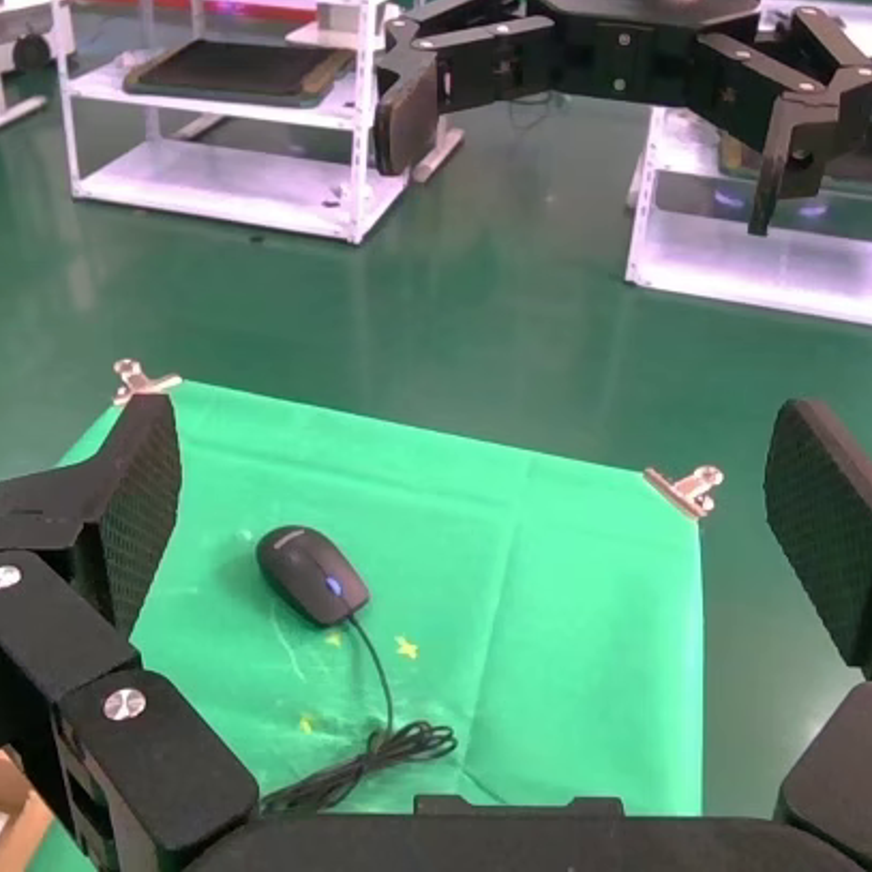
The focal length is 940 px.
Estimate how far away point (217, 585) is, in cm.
84.4
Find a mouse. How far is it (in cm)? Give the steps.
Location: (316, 581)
Edges: (269, 531), (353, 614)
Span in pixels = √((353 − 269)² + (614 − 531)²) = 118 px
Real span ≈ 10.9 cm
Distance from the camera = focal length × real span ÷ span in pixels = 940 × 10.9 ÷ 118 = 86.8 cm
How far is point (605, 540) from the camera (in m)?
0.92
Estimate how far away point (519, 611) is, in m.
0.84
